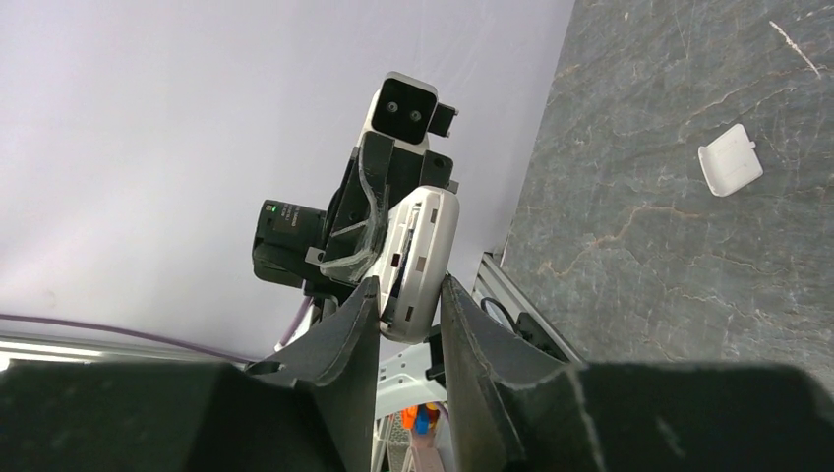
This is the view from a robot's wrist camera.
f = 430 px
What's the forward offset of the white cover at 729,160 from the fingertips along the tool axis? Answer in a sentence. The fingertips would come level with the white cover at 729,160 after a forward move of 17.0 cm.
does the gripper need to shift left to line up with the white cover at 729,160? No.
